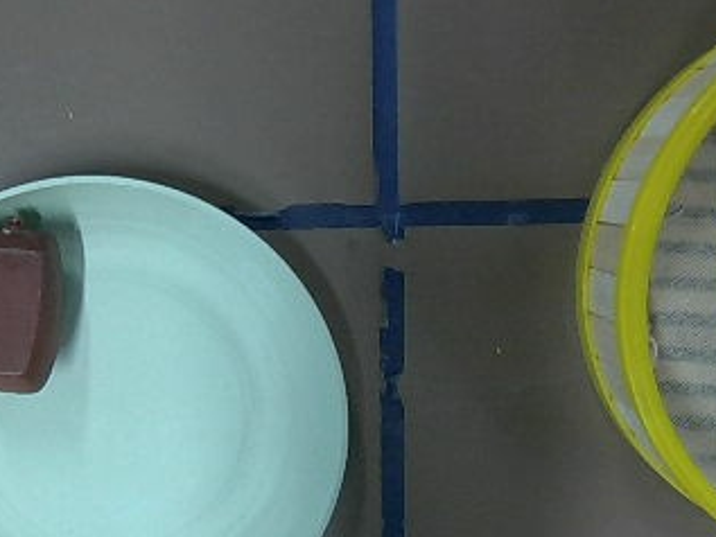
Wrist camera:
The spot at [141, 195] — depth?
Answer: 41.5 cm.
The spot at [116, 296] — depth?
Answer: 43.2 cm.
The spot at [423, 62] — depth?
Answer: 43.7 cm.
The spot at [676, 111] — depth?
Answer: 40.2 cm.
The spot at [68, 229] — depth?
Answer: 42.6 cm.
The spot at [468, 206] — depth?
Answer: 44.3 cm.
